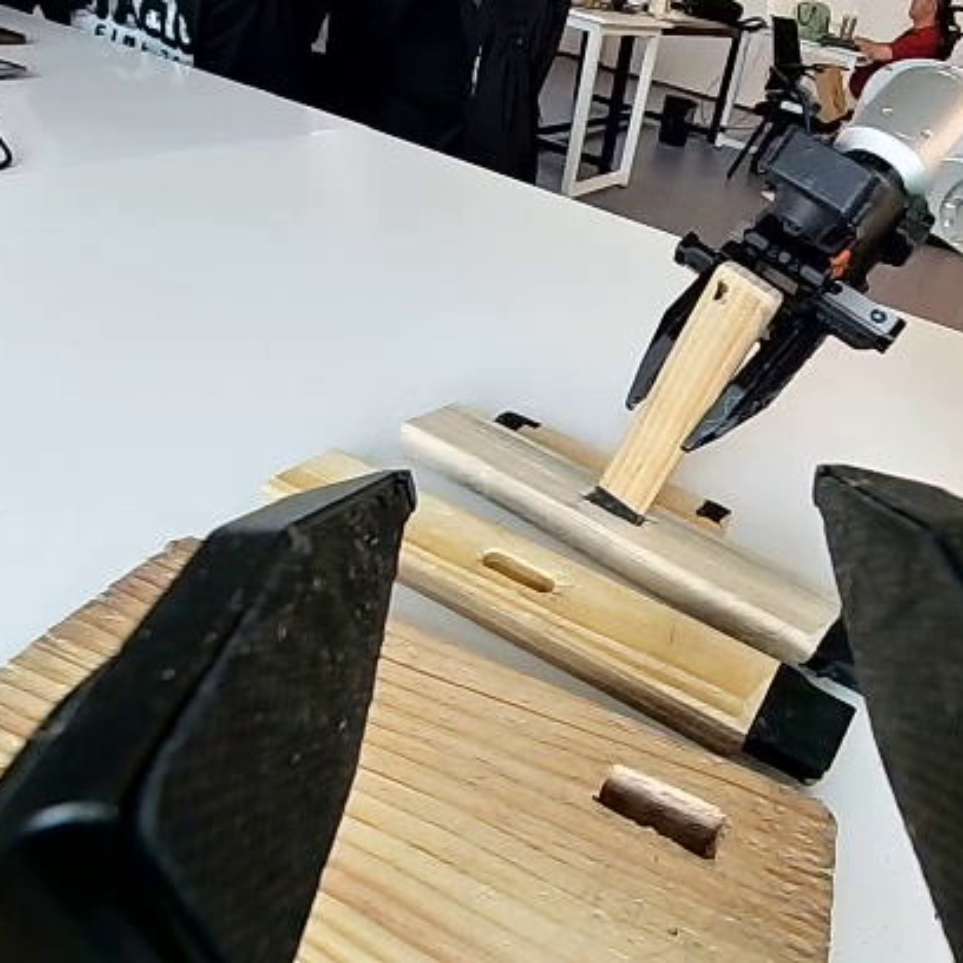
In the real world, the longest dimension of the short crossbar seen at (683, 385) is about ten centimetres.
